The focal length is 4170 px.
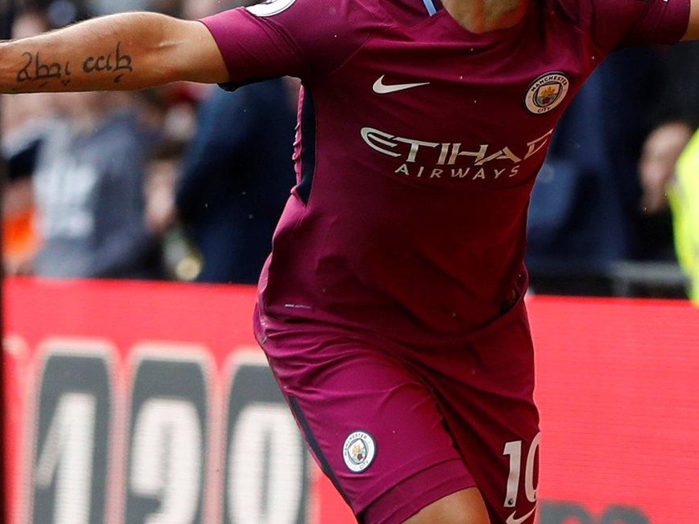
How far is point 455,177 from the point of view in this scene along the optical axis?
1030 centimetres

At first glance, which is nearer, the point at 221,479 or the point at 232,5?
the point at 221,479

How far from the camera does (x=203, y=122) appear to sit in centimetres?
1868

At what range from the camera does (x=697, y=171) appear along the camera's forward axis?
15051 mm

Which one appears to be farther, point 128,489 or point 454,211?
point 128,489

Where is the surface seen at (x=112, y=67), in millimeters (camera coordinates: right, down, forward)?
(-535, -440, 9468)

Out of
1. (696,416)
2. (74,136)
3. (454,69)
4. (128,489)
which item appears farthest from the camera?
(74,136)

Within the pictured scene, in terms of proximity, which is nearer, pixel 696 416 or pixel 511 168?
pixel 511 168

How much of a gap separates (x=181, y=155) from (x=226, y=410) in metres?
5.68

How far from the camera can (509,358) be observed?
11.1m

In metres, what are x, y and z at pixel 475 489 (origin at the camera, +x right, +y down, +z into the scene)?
(0.31, 0.56, 10.31)

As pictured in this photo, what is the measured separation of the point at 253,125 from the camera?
18.3m

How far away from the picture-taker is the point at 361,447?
1022cm

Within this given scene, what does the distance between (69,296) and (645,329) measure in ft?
13.6

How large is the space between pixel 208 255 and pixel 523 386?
7.73 metres

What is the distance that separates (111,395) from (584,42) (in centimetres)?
722

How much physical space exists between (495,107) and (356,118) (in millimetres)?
342

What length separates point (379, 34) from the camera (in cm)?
1013

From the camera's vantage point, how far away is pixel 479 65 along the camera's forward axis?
33.4 ft

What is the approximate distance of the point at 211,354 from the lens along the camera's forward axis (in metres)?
16.8

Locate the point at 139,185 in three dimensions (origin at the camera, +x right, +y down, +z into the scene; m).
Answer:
(-1.09, -0.40, 21.61)

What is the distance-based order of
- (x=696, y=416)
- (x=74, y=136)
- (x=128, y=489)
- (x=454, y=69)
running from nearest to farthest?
(x=454, y=69) < (x=696, y=416) < (x=128, y=489) < (x=74, y=136)

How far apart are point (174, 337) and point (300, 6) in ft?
23.5
